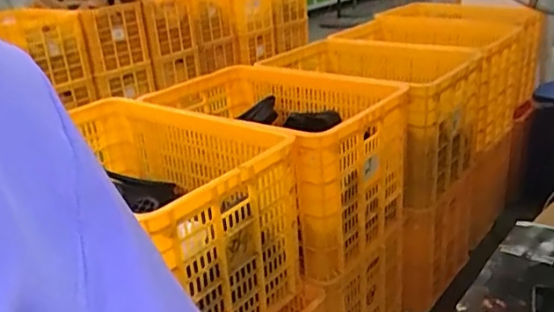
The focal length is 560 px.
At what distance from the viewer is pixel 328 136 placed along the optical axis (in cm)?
123.8

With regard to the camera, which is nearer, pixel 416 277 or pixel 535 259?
pixel 535 259

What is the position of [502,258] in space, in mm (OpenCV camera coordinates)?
(546, 249, 1328)

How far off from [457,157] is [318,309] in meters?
0.808

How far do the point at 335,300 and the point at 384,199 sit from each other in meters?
0.329

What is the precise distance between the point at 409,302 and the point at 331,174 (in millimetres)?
775

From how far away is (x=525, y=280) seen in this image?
127.6 centimetres

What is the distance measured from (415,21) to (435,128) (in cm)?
122.2

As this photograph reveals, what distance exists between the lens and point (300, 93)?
1.759m

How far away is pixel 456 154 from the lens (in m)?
1.796

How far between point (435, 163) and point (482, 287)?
0.533 metres

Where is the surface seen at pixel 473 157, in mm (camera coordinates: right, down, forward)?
(715, 6, 2012)

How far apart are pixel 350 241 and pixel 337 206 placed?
0.121 m

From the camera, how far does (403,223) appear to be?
5.242 ft

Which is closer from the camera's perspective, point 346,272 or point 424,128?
point 346,272

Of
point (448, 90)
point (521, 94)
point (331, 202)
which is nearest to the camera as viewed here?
point (331, 202)

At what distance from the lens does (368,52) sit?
2.073 m

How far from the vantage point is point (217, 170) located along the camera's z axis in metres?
1.420

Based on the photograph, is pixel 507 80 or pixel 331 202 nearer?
pixel 331 202

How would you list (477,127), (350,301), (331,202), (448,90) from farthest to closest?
1. (477,127)
2. (448,90)
3. (350,301)
4. (331,202)

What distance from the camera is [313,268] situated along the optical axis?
1364mm

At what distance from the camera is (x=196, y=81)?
6.332ft

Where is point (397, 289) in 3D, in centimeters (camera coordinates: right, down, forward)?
(34.7, 38.6, 159.7)
